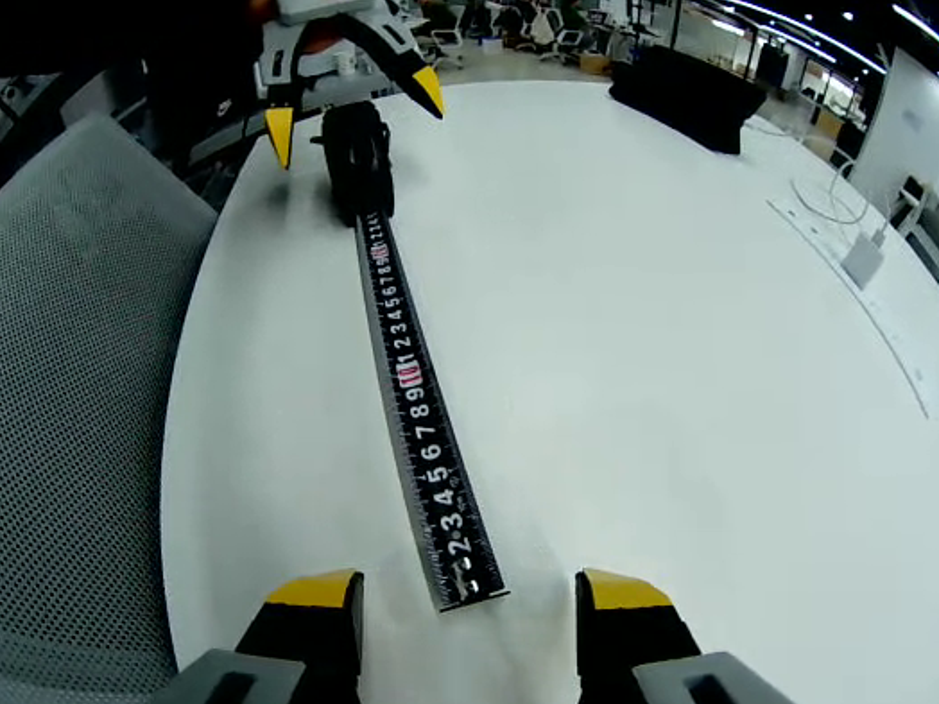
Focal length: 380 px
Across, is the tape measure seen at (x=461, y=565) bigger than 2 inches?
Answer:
no
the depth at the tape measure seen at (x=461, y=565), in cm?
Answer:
12.8 centimetres or so.
